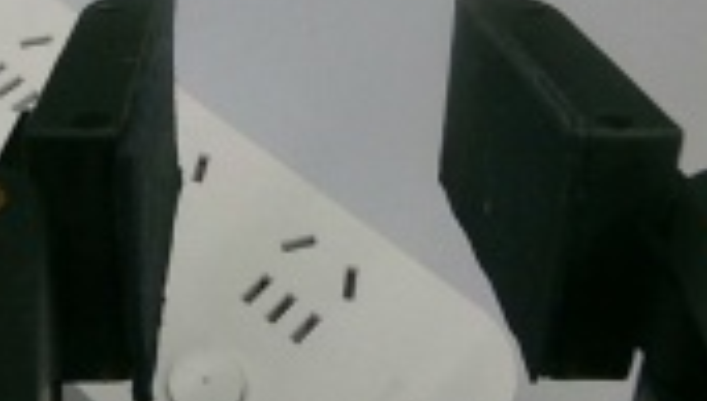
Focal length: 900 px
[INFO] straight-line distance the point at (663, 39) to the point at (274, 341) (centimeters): 18.2
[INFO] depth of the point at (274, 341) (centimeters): 17.9
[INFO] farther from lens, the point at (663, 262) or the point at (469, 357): point at (469, 357)
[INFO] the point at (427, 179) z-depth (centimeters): 24.8
